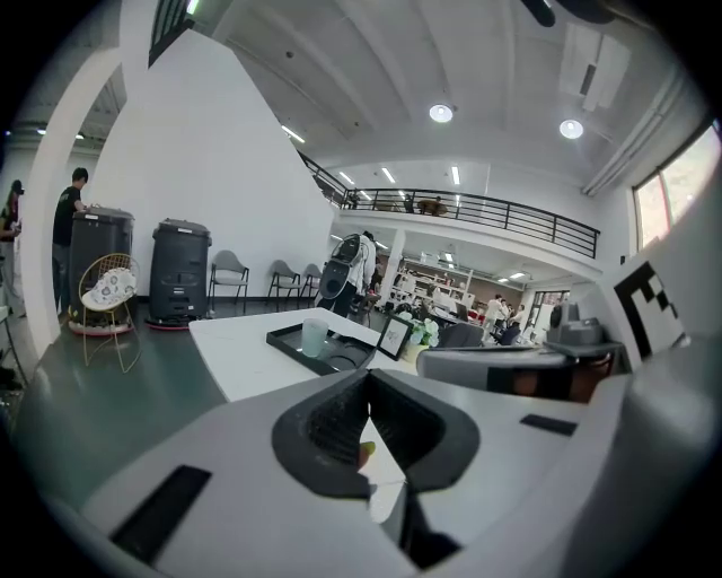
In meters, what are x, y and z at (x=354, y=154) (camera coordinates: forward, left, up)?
(5.822, 0.327, 5.398)

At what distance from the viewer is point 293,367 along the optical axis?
420 mm

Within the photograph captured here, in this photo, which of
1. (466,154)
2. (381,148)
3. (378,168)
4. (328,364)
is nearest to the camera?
(328,364)

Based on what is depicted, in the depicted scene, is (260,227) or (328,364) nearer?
(328,364)

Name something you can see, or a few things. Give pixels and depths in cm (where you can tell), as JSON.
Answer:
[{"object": "tray", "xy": [287, 340]}, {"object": "cup", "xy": [315, 335], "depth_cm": 47.0}]

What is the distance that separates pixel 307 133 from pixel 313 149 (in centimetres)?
84.1

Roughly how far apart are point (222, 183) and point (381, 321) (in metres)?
3.837

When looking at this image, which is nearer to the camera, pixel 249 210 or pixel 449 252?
pixel 249 210

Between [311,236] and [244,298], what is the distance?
5.960 ft

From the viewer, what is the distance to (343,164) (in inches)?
254.37

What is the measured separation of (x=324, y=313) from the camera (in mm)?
941

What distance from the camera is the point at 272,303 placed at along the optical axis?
2.795m

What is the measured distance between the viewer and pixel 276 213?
257.0 cm

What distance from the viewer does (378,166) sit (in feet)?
20.166

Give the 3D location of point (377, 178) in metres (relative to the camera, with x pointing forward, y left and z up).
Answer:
(6.933, -0.652, 4.946)

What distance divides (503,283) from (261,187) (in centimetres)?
804.5

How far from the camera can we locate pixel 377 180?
7010 mm

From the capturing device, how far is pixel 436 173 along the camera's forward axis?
17.094ft
